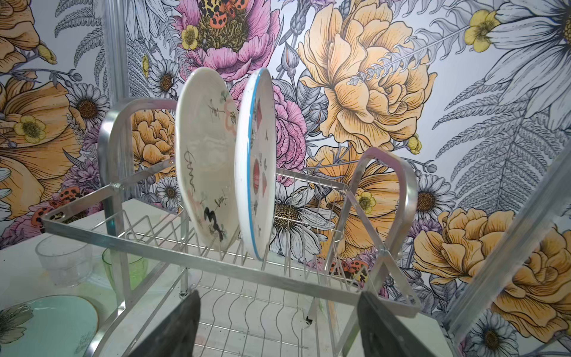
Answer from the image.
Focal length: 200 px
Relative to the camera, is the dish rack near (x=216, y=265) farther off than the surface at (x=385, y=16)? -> no
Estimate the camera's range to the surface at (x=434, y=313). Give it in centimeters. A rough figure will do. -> It's roughly 60 cm from the lens.
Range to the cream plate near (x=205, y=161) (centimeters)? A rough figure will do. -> Around 23 cm.
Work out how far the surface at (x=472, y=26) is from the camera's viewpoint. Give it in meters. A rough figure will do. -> It's roughly 0.41 m from the lens.
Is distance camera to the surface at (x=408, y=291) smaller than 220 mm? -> yes
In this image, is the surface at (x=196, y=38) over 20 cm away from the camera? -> yes
